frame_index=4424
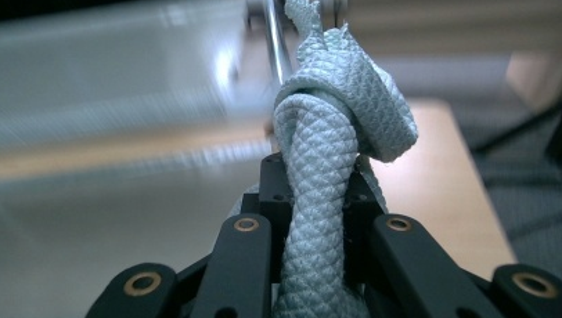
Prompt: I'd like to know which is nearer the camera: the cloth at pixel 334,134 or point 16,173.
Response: That would be the cloth at pixel 334,134.

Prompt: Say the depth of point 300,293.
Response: Looks like 7.2 centimetres.

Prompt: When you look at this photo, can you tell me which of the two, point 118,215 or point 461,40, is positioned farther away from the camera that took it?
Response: I think point 461,40.

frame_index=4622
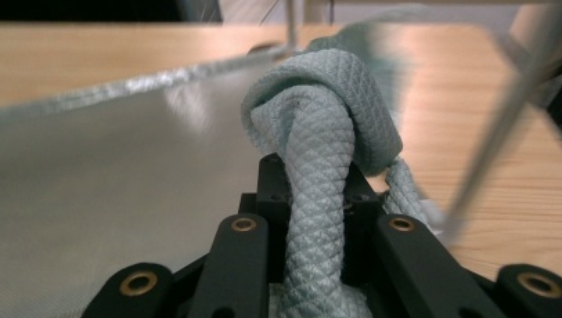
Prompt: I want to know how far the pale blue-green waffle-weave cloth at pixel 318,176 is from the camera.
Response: Looks like 7.9 centimetres.

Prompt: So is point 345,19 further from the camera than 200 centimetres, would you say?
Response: no

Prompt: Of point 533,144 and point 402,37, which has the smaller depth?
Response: Point 533,144 is closer to the camera.

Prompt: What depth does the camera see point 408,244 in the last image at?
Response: 6.5 centimetres from the camera.

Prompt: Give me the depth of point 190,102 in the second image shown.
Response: Point 190,102 in the second image shown sits about 29.0 centimetres away.

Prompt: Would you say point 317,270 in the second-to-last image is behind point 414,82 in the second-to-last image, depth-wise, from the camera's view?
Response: no

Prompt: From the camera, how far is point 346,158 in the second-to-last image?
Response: It's 8.2 centimetres away.

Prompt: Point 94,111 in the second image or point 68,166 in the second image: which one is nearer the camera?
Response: Looks like point 68,166 in the second image.

